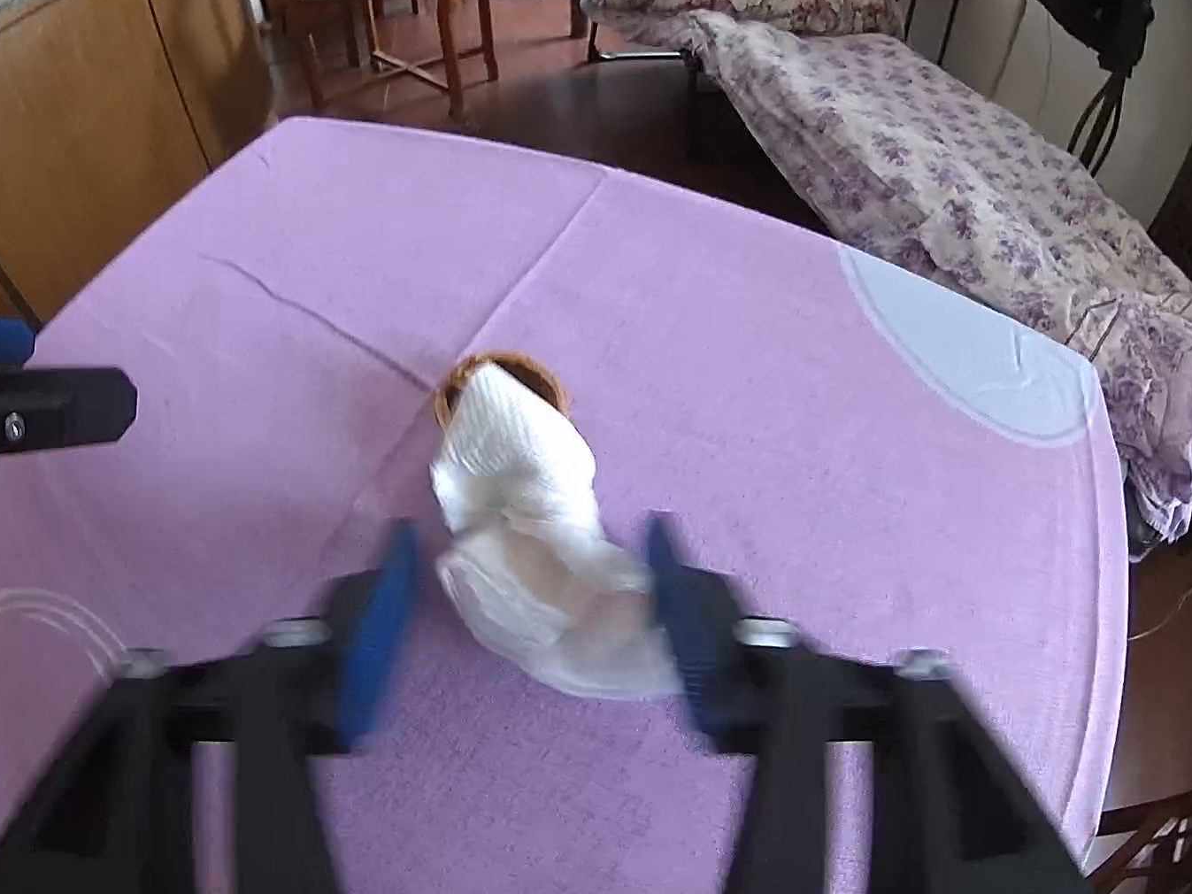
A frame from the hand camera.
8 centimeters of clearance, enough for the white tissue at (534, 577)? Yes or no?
Yes.
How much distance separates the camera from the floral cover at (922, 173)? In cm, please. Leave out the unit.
52.5
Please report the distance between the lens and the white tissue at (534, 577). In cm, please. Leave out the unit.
10.8
